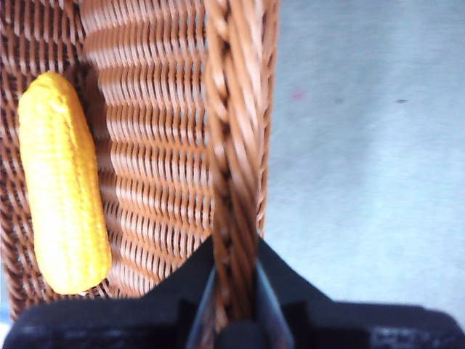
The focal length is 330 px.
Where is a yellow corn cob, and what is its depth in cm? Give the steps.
Pixel: (62, 182)
Edge pixels: (45, 72), (79, 293)
Size in pixels = √((79 - 45)² + (293 - 72)²) = 224 px
Real size ≈ 13.4 cm
Depth = focal length · real size / size in pixels = 330 · 13.4 / 224 = 19.7 cm
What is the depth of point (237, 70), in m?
0.09
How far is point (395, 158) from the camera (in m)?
0.30
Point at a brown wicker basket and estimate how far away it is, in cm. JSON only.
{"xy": [175, 145], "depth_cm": 17.8}
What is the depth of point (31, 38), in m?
0.22
